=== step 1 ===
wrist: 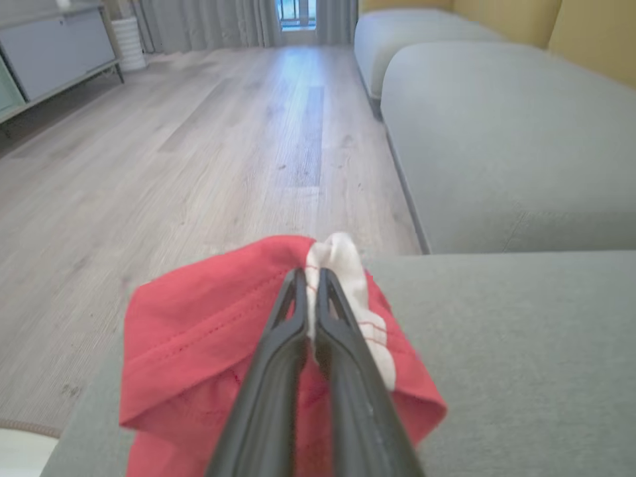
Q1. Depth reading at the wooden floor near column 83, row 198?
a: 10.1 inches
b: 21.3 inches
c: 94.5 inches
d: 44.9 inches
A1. d: 44.9 inches

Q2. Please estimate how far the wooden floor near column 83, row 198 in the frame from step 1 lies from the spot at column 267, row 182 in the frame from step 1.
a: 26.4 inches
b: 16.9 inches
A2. a: 26.4 inches

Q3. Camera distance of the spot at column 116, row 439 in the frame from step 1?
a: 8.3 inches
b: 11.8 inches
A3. a: 8.3 inches

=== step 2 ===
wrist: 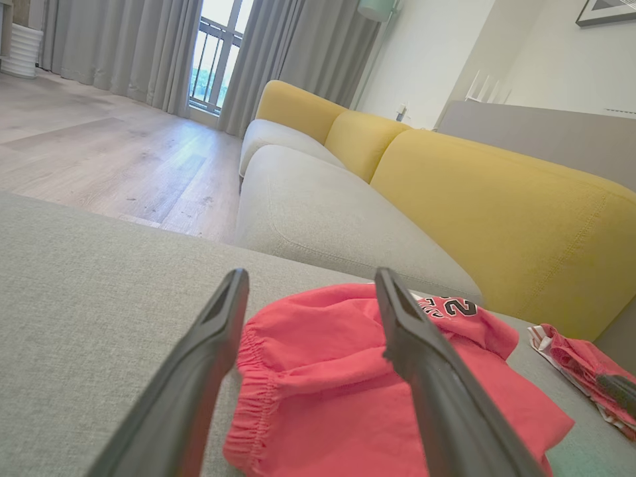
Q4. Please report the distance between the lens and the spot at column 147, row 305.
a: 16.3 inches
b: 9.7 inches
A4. b: 9.7 inches

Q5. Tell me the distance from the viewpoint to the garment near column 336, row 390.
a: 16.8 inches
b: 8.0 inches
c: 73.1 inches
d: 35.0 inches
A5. b: 8.0 inches

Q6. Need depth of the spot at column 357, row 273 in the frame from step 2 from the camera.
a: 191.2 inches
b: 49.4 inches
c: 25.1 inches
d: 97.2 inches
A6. c: 25.1 inches

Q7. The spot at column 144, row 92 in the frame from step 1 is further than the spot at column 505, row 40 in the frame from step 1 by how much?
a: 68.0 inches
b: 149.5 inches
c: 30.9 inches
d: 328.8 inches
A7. c: 30.9 inches

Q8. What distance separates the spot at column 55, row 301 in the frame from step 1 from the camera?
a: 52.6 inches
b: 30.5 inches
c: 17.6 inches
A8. b: 30.5 inches

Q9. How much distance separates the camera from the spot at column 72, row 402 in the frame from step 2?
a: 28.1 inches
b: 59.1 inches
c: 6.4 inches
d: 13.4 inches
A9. c: 6.4 inches

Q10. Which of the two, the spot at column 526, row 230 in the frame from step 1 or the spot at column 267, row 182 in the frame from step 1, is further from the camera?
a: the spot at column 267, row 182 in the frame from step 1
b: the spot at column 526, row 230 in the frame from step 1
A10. a: the spot at column 267, row 182 in the frame from step 1

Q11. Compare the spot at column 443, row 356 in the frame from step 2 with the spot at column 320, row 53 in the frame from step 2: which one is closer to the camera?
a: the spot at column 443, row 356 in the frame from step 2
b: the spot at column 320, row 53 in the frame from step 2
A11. a: the spot at column 443, row 356 in the frame from step 2

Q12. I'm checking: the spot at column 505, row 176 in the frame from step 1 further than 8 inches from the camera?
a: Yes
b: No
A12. a: Yes

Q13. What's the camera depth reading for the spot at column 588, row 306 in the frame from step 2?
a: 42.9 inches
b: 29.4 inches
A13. b: 29.4 inches

